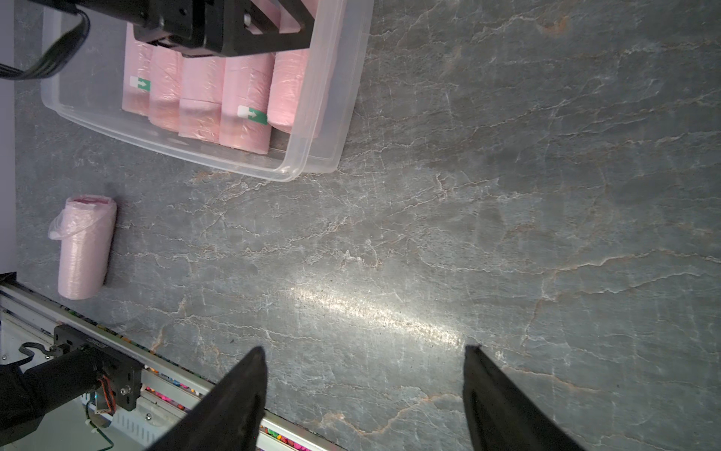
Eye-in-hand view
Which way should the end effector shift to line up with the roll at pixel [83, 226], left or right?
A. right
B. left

B

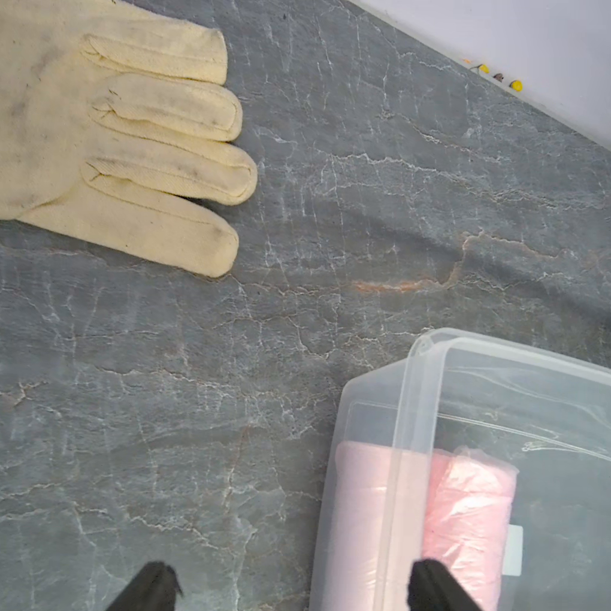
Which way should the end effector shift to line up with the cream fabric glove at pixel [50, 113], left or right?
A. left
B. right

A

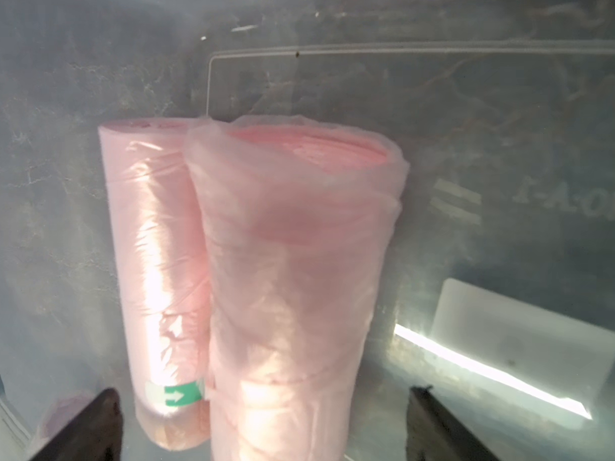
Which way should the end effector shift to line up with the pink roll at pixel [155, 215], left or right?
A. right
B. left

B

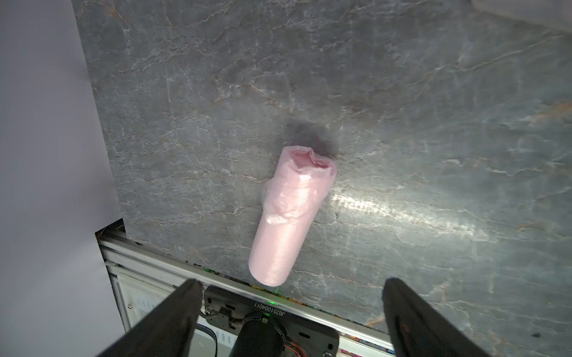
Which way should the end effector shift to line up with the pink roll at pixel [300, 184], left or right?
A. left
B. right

B

